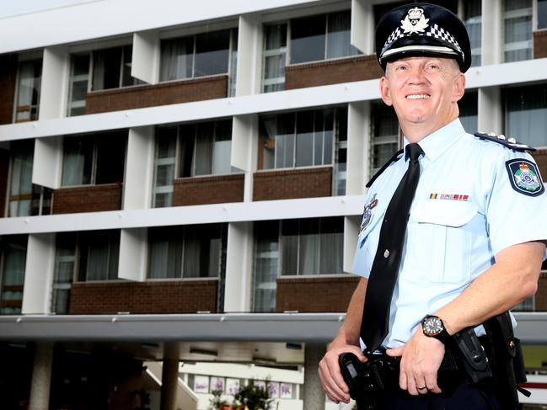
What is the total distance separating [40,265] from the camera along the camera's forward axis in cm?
2494

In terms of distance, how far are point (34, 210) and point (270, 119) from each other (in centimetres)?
674

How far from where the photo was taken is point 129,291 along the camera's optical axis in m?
23.8

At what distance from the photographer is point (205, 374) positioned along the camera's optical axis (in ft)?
164

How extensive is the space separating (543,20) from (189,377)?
111 ft

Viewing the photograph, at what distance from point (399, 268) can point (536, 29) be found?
741 inches

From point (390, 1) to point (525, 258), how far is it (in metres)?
19.8

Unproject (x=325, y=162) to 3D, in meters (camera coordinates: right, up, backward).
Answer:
(1.12, 0.91, -22.14)

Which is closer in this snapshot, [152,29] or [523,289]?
[523,289]

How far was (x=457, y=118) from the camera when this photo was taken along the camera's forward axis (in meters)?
2.57

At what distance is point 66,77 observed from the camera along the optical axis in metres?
25.6

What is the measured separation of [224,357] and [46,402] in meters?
7.49

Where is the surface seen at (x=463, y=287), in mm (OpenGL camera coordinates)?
(430, -187, -2330)

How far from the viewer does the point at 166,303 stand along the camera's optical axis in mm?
23250

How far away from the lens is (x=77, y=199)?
81.4ft

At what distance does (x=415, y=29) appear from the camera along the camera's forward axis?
2.51 metres

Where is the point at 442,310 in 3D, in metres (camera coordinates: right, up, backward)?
(0.36, -0.23, -2.21)

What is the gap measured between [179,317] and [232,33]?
671 cm

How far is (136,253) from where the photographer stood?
23828mm
